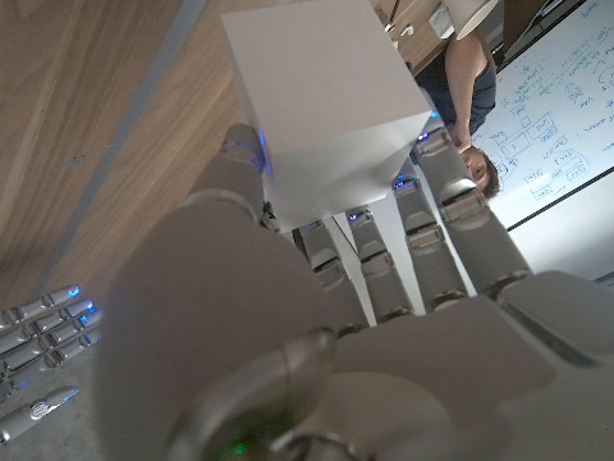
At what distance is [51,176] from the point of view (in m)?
0.329

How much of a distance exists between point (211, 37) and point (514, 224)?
77.83 inches

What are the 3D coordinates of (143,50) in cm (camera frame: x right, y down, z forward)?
(-14.2, -14.5, 27.3)

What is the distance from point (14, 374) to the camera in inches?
12.69

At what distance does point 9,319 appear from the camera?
32.7cm

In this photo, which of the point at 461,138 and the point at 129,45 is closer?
the point at 129,45

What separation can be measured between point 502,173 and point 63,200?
6.508 ft

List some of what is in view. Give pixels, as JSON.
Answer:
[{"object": "white cube", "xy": [321, 109]}]

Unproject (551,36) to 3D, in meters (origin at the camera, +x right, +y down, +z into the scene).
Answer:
(1.299, -0.941, 1.429)

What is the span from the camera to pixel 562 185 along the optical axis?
153.7cm

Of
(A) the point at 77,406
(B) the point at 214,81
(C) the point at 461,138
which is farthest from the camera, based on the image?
(C) the point at 461,138

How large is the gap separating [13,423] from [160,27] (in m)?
0.375

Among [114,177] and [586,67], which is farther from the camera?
[586,67]

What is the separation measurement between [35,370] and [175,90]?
1.048ft

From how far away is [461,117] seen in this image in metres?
1.026

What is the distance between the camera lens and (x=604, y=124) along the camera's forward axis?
1407 millimetres

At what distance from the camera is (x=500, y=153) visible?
1632mm

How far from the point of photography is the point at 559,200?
5.118 feet
